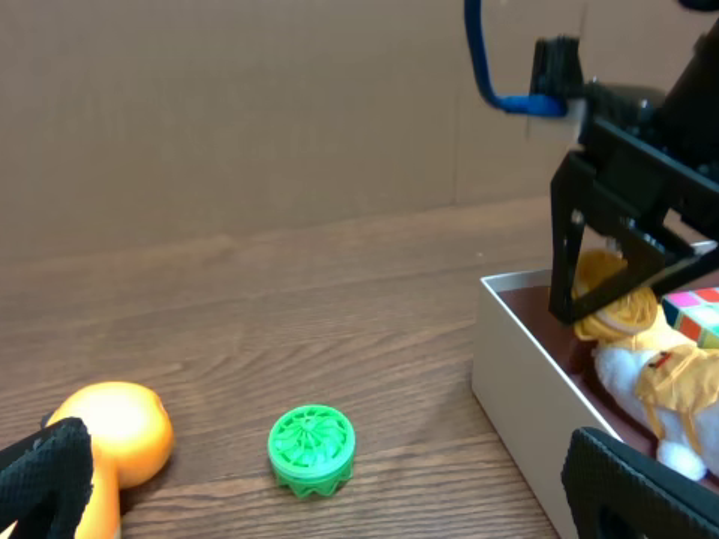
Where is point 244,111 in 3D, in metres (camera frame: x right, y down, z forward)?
(-0.129, -0.177, 0.537)

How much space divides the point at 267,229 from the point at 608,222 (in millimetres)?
452

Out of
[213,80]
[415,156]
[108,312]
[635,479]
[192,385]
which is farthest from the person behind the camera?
[415,156]

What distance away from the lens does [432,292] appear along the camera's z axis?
0.46m

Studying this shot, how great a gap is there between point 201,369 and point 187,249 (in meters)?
0.23

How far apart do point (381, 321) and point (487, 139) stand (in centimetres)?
30.7

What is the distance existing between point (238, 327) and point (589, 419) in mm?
301

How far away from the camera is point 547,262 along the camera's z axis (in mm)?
496

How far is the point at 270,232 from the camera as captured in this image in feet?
1.96

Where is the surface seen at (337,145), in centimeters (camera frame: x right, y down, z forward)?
(-2.7, -14.6, 57.6)

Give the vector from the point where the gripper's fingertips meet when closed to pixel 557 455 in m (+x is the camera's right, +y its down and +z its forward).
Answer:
(0.101, 0.055, 0.142)

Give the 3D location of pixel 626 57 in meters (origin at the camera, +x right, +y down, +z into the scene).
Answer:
(0.318, -0.253, 0.596)

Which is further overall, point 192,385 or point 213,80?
point 213,80

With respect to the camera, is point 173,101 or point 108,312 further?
point 173,101

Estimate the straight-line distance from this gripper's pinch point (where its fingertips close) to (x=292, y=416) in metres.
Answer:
0.21

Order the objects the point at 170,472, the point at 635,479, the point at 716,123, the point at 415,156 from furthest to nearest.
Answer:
the point at 415,156 > the point at 170,472 > the point at 716,123 > the point at 635,479

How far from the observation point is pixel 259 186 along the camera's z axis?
0.58 meters

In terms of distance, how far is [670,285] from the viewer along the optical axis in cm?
26.4

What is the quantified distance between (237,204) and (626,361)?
44.2cm

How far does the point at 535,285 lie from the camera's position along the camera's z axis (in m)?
0.31

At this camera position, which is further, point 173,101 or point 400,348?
point 173,101

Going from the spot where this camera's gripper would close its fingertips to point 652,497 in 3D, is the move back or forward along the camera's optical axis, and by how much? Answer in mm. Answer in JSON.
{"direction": "back", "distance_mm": 22}

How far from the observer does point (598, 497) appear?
87 millimetres

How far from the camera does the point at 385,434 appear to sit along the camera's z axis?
31.4 centimetres

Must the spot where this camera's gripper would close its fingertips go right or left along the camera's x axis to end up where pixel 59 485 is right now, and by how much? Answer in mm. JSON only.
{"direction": "left", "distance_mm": 46}

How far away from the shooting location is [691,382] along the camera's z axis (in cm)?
26.7

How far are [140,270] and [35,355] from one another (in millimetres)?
153
